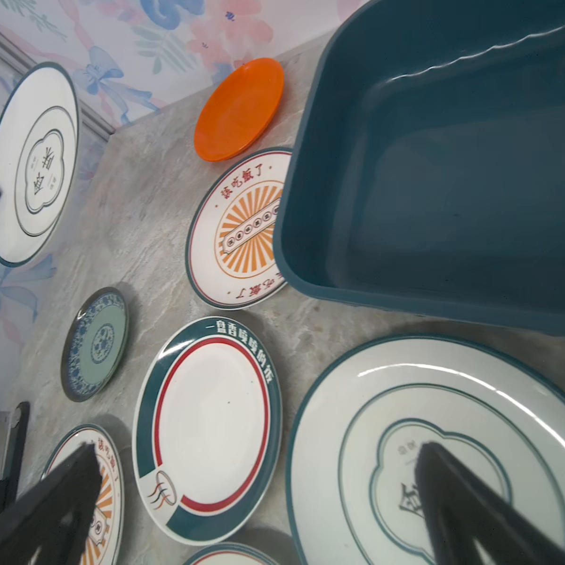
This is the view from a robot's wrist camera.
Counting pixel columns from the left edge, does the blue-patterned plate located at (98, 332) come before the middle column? yes
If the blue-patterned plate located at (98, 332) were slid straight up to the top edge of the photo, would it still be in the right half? no
